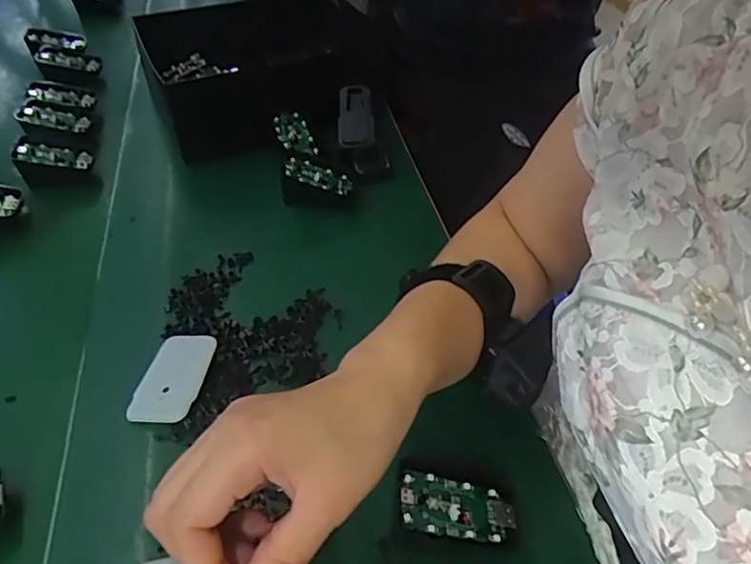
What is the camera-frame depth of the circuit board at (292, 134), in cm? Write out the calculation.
Edges: (289, 112), (310, 156)
Physical span parallel to the image plane ≈ 5.1 cm
Apparent span = sqrt((310 - 289)^2 + (156 - 112)^2) = 49 px
Focal length ≈ 560 px
Depth = focal length * physical span / apparent span = 560 * 5.1 / 49 = 58.3 cm
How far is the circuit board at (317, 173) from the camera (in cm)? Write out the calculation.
Edges: (285, 163), (351, 190)
Physical span parallel to the image plane ≈ 6.8 cm
Apparent span = sqrt((351 - 285)^2 + (190 - 163)^2) = 71 px
Depth = focal length * physical span / apparent span = 560 * 6.8 / 71 = 53.6 cm
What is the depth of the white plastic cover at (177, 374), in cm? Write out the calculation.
Edges: (200, 335), (149, 423)
Physical span parallel to the image plane ≈ 7.0 cm
Apparent span = sqrt((200 - 149)^2 + (423 - 335)^2) = 102 px
Depth = focal length * physical span / apparent span = 560 * 7.0 / 102 = 38.4 cm
